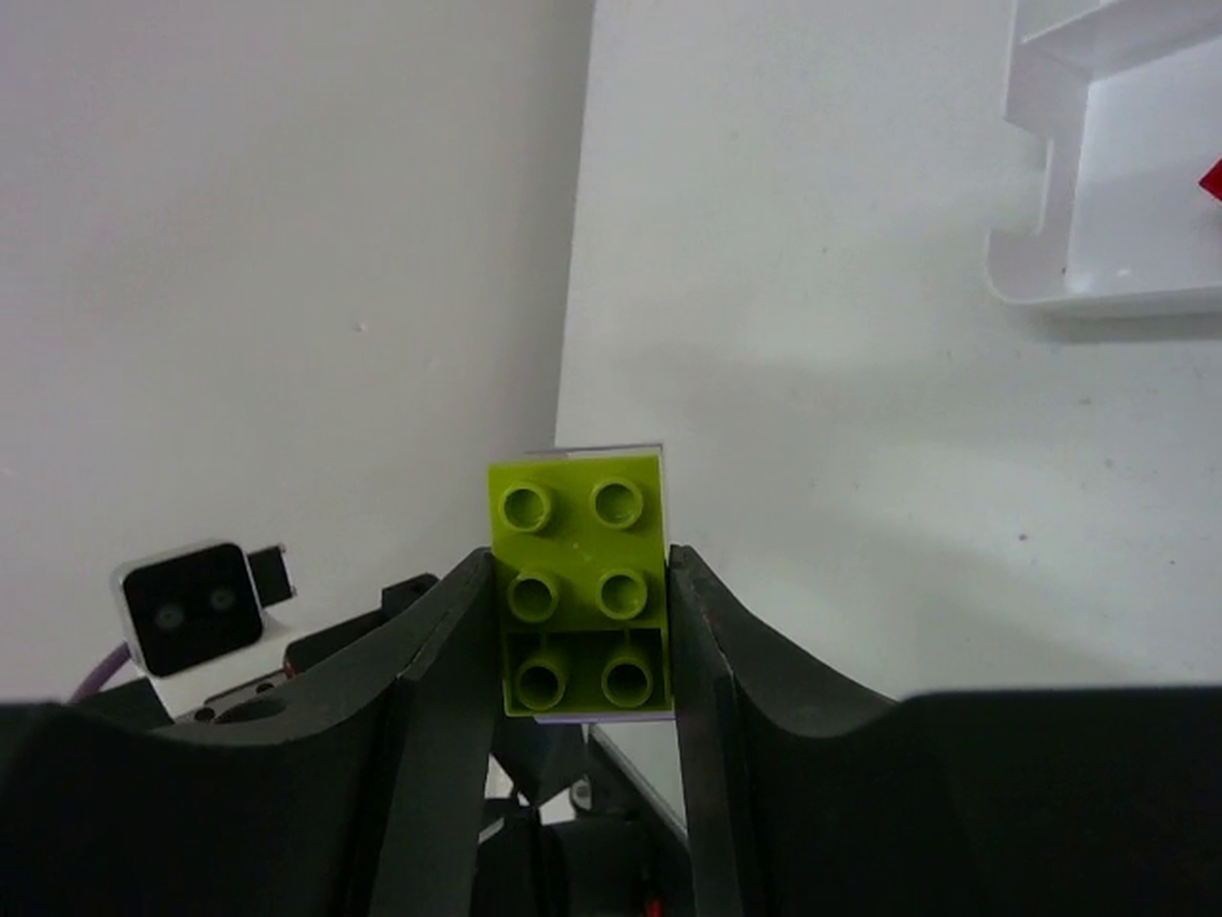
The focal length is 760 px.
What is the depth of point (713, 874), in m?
0.084
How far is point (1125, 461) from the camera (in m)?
0.222
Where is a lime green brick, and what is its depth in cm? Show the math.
Location: (579, 539)
Opposite edges: (574, 458), (585, 714)
Apparent span = √((585 − 574)² + (714 − 458)²) = 256 px
Physical span ≈ 4.6 cm
Distance = focal length × physical span / apparent span = 760 × 4.6 / 256 = 13.7 cm
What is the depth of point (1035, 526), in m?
0.247
